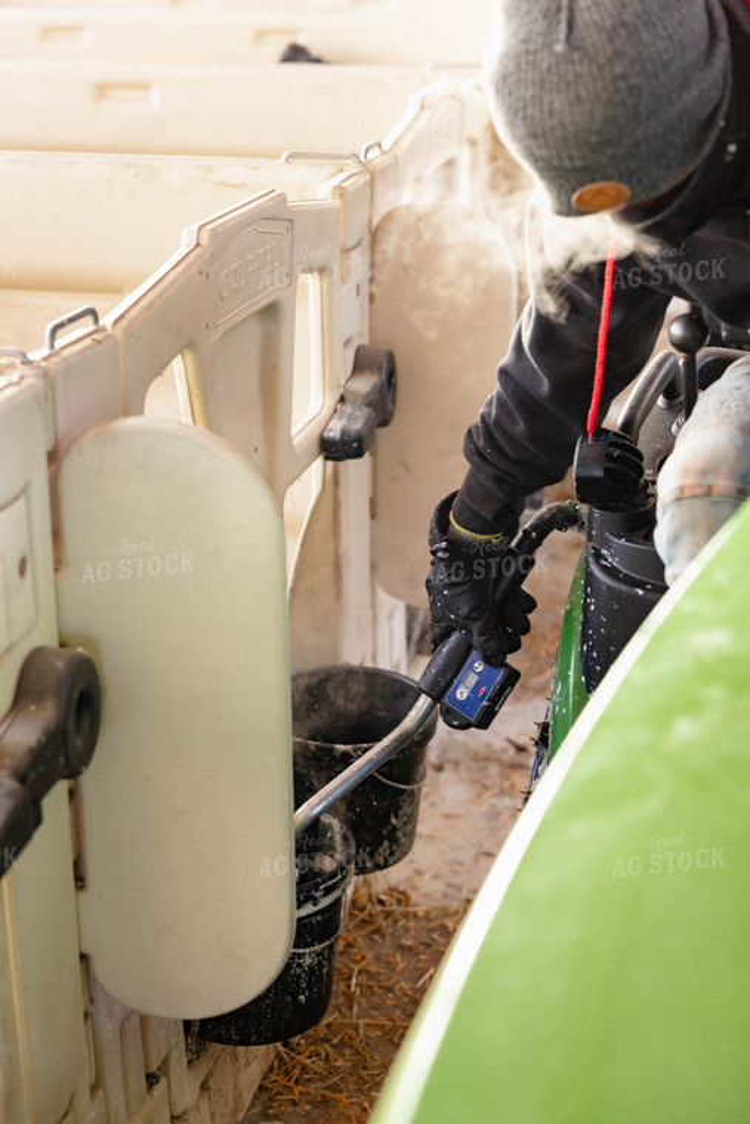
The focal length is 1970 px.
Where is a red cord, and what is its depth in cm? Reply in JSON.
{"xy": [602, 340], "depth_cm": 214.0}
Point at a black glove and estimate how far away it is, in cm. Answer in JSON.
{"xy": [472, 589], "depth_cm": 248.9}
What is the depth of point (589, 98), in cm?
180.8
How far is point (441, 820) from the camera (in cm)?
323.2
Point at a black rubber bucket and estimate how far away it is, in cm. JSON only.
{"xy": [308, 945], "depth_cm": 240.1}
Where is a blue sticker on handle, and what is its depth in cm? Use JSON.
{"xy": [472, 686], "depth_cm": 250.6}
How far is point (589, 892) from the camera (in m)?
1.543
